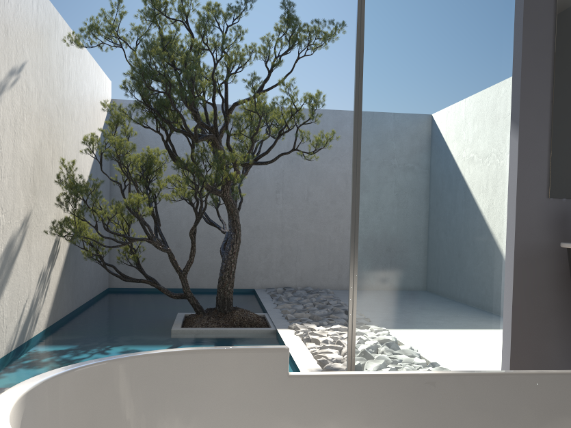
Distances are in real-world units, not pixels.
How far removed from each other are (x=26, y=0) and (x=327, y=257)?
5626 mm

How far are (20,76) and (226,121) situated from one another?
176 centimetres

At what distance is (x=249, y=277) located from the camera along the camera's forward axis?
9.13 meters

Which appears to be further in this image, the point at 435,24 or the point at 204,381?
the point at 435,24

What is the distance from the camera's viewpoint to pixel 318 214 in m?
9.25

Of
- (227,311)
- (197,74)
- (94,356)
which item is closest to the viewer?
(94,356)

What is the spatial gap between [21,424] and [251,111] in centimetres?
430

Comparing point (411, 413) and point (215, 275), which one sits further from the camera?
point (215, 275)

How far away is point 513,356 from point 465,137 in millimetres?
1252

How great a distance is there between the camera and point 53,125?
5794 mm

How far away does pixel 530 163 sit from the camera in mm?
3334

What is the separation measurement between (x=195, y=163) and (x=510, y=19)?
3158 mm

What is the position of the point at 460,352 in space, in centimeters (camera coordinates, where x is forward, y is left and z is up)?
(340, -100, -79)

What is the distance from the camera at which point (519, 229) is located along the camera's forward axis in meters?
3.32

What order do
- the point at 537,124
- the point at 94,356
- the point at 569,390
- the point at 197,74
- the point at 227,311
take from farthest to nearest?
the point at 227,311 → the point at 197,74 → the point at 94,356 → the point at 537,124 → the point at 569,390

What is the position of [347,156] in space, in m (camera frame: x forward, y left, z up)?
(9.31, -0.94, 0.87)

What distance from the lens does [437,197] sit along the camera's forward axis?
11.1 feet

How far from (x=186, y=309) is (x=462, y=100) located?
15.7ft

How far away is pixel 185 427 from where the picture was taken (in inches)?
60.3

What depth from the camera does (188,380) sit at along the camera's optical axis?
154 centimetres

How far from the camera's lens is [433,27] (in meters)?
3.40

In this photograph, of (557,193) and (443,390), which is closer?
(443,390)

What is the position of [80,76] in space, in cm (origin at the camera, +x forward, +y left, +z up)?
(690, 230, 153)
